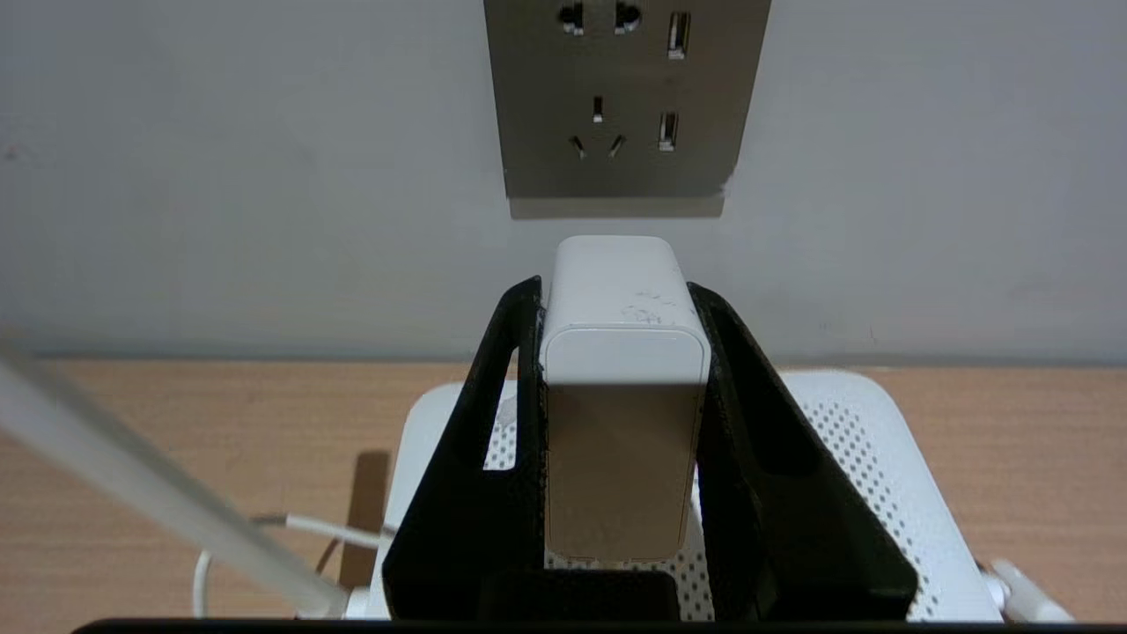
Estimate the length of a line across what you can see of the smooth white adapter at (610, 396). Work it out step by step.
Real size ≈ 2.4 cm
Opposite edges: (548, 388), (698, 408)
Apparent size = √((698 - 548)² + (408 - 388)²) = 151 px
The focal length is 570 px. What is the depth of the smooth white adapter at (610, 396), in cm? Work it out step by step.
Depth = focal length · real size / apparent size = 570 · 2.4 / 151 = 9.1 cm
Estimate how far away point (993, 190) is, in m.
0.206
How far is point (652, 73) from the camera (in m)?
0.169
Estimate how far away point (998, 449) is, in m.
0.244
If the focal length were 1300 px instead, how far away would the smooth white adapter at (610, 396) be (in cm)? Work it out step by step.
Depth = focal length · real size / apparent size = 1300 · 2.4 / 151 = 20.7 cm
